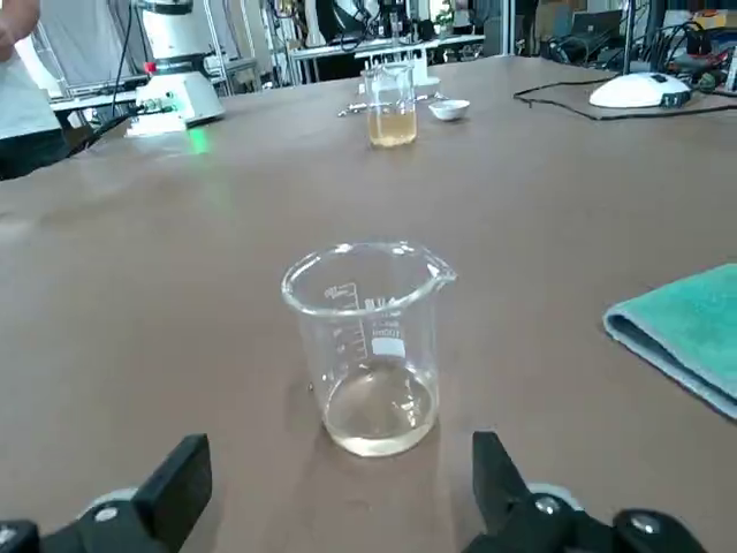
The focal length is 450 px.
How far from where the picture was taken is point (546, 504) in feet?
0.343

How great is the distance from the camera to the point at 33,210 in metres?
0.576

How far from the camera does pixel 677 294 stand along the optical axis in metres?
0.234

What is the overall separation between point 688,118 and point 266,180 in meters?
0.560

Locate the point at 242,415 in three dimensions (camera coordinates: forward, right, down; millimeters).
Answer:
(211, -61, 65)

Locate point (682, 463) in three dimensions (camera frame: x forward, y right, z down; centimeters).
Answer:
(16.3, 11.5, 6.8)

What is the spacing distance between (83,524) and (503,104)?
0.879m

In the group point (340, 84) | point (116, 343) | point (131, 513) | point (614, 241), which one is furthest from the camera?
point (340, 84)

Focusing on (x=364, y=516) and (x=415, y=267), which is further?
(x=415, y=267)

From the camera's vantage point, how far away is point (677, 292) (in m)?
0.236

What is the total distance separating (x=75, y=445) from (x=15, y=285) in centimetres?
24.4

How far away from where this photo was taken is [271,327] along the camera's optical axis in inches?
10.75

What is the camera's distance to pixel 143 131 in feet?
3.408

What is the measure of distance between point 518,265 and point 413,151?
0.347 metres

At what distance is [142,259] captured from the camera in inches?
15.44

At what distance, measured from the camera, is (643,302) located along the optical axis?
0.232 metres

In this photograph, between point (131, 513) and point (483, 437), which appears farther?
point (483, 437)

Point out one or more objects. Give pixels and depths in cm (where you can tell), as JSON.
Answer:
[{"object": "small beaker", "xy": [369, 345]}, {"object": "green cloth", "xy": [691, 327], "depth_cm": 21.2}]
